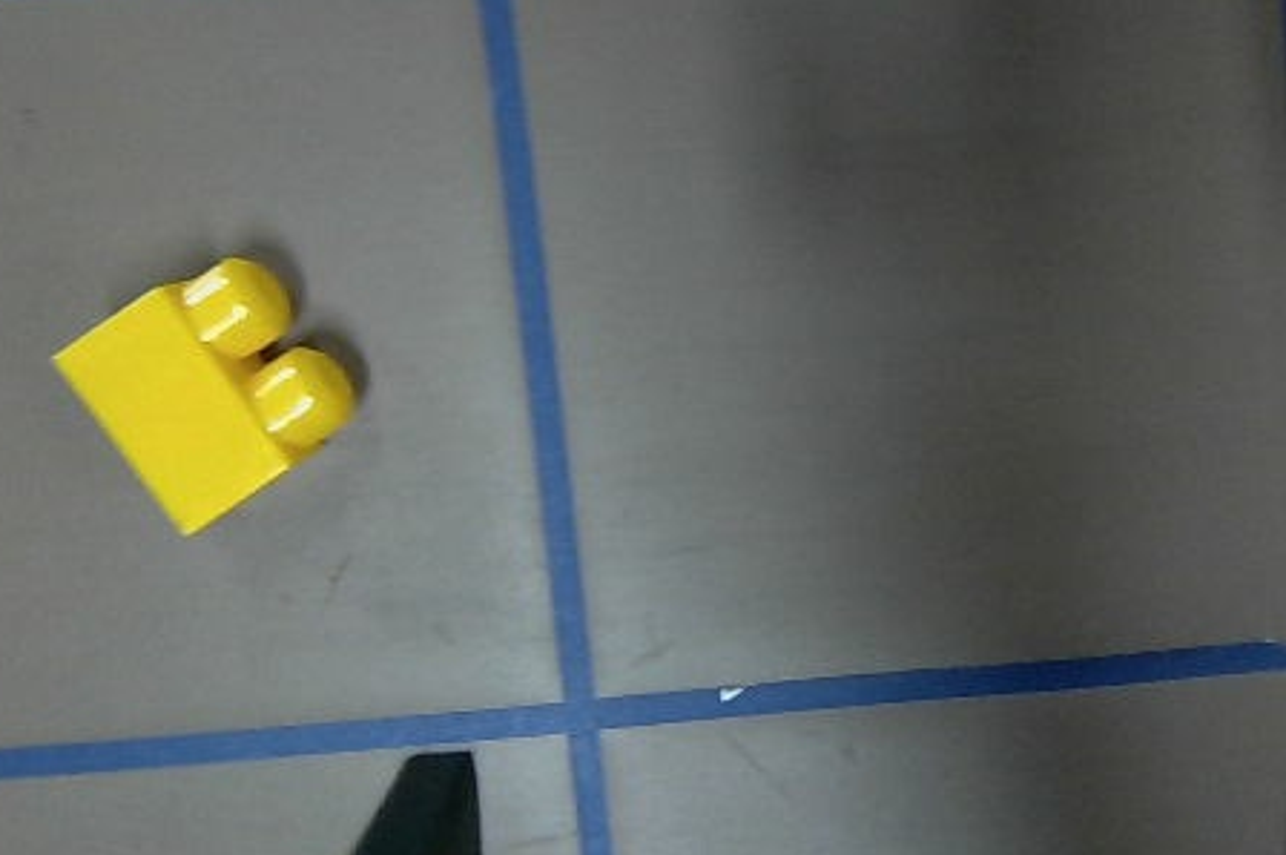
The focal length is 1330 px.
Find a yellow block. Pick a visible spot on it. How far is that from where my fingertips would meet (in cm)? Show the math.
Where the fingertips would meet: at (894, 772), depth: about 16.0 cm
Yellow block: at (205, 394), depth: about 37.7 cm
Ahead = object depth - fingertip depth = 37.7 - 16.0 = 21.7 cm
Right of the fingertips: about -17.8 cm
Down from the fingertips: about -2.9 cm
Straight-line distance = sqrt(ahead^2 + right^2 + down^2) = sqrt(21.7^2 + (-17.8)^2 + (-2.9)^2) = 28.2 cm
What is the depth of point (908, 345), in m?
0.411
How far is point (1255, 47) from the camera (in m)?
0.405
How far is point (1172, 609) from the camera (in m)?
0.421
